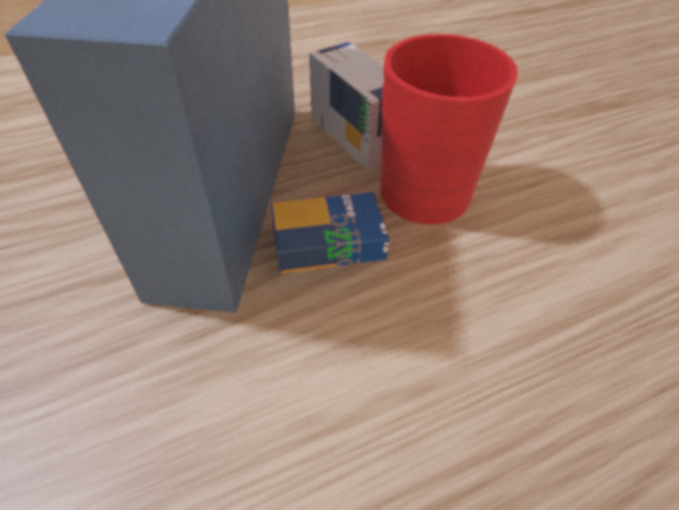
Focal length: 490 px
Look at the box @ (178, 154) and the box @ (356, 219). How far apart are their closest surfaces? 0.2 inches.
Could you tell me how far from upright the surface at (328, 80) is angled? 0°.
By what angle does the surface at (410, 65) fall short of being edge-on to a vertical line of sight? 3°.
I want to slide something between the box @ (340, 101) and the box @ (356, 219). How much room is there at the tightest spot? 1.5 inches.
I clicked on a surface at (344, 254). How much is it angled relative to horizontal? 90°.
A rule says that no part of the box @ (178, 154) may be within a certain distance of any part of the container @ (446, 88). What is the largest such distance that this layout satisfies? 2.4 inches.
